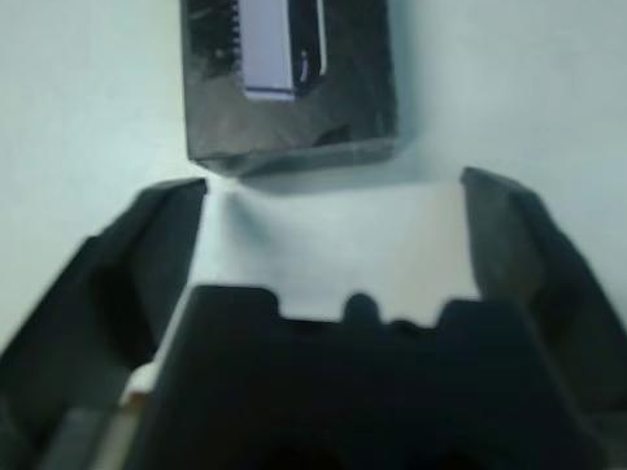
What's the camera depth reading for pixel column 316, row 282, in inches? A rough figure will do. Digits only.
5
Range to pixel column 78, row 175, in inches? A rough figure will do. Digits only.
5
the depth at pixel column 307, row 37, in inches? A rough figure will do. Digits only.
4
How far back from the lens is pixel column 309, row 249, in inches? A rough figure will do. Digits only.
5
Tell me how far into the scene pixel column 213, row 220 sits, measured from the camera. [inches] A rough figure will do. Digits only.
5
